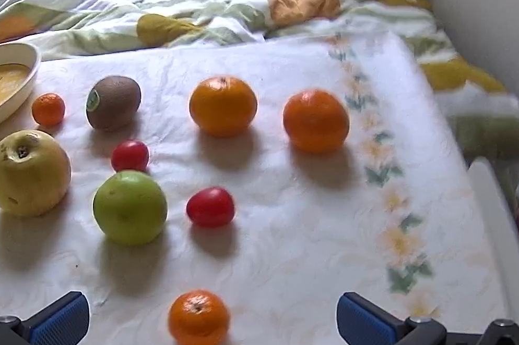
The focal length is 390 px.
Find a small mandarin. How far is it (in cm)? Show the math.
Pixel: (199, 319)
Endpoints: (167, 320), (229, 320)
Span in pixels = 229 - 167 = 62 px
True span ≈ 3.5 cm
Depth = focal length · true span / span in pixels = 390 · 3.5 / 62 = 22.0 cm
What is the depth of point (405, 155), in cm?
30.8
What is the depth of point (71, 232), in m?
0.285
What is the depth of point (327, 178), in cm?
30.2
